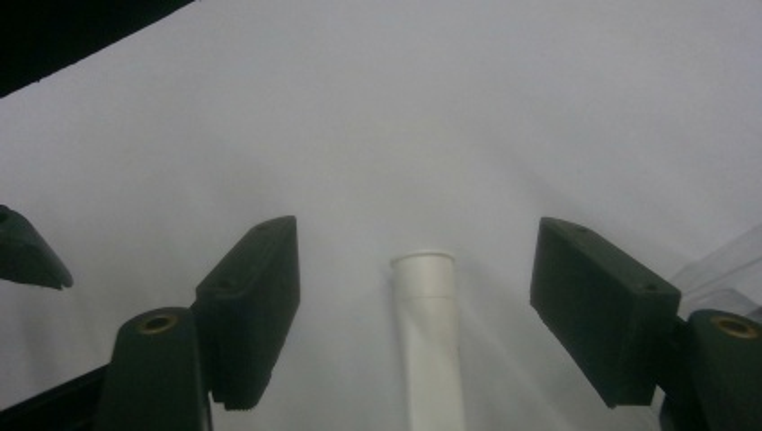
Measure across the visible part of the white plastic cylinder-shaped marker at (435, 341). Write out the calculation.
Actual size ≈ 2.0 cm
Edges: (401, 343), (456, 340)
Size in pixels = √((456 - 401)² + (343 - 340)²) = 55 px
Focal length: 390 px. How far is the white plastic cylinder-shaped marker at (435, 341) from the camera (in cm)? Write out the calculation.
Distance from the camera = focal length × actual size / size in pixels = 390 × 2.0 / 55 = 14.2 cm
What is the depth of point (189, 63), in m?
0.25
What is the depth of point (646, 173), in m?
0.18
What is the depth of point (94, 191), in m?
0.21
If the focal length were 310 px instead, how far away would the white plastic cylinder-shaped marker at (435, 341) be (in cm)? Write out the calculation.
Distance from the camera = focal length × actual size / size in pixels = 310 × 2.0 / 55 = 11.3 cm
